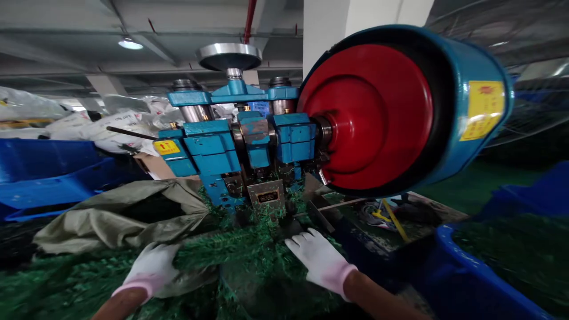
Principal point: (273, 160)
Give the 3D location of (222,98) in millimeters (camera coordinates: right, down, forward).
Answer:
(-98, -159, 270)

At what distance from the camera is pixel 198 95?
0.25m

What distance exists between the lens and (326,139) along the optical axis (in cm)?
24.1

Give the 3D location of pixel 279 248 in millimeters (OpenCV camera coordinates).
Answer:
(16, 302, 361)

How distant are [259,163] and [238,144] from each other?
0.06 meters

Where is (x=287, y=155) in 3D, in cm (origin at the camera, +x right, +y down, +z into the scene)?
(2.4, -1.0, 22.9)

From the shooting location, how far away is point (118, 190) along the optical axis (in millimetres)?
731

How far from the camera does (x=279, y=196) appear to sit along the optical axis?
293 millimetres

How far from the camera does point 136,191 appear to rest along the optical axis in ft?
2.38

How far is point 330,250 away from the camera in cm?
31.9

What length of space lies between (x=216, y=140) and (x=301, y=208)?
496 millimetres

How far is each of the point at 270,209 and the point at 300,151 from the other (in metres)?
0.19

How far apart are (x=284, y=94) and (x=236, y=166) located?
21.3 cm

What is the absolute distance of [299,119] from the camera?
225 mm

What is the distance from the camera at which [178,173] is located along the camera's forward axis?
19.4cm

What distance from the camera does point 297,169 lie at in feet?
1.06

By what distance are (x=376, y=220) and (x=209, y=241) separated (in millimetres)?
689

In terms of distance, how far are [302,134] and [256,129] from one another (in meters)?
0.07
